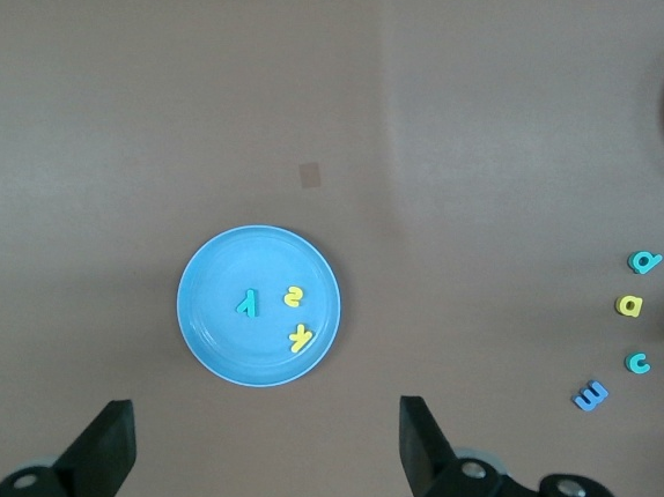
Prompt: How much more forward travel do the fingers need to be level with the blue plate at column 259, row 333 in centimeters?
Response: About 39.0 centimeters

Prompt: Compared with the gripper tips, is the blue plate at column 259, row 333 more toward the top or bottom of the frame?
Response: Top

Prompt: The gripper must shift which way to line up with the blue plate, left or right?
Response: Left

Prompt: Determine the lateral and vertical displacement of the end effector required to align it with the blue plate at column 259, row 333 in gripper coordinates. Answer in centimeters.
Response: Left by 3.8 centimeters, down by 9.2 centimeters

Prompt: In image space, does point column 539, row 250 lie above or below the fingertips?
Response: Above

